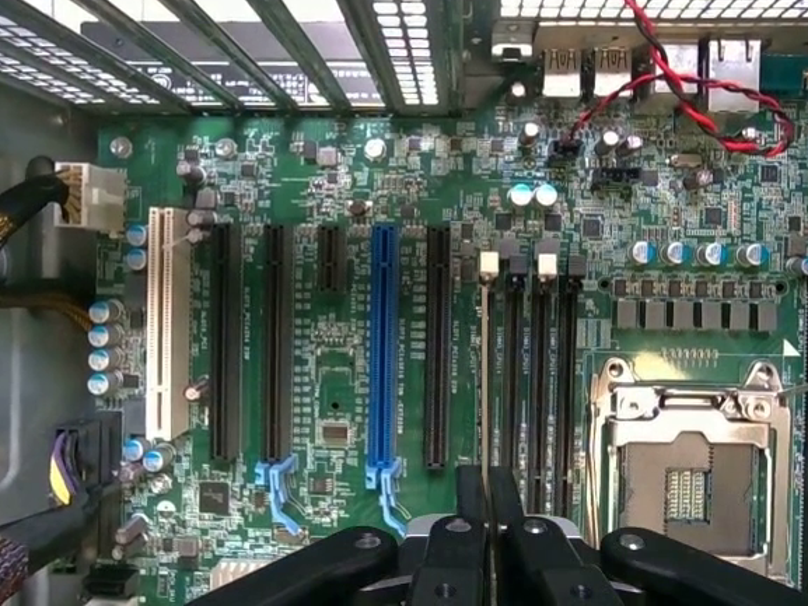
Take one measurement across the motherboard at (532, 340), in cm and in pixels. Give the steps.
Real size ≈ 27.3 cm
Edge pixels: (93, 355), (807, 332)
Apparent size = √((807 − 93)² + (355 − 332)²) = 714 px
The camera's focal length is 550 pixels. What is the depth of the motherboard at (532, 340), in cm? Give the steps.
Depth = focal length × real size / apparent size = 550 × 27.3 / 714 = 21.0 cm
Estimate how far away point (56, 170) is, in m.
0.192
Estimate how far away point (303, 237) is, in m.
0.215
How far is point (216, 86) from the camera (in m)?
0.187
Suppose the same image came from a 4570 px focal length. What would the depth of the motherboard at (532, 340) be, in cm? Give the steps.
Depth = focal length × real size / apparent size = 4570 × 27.3 / 714 = 174.7 cm
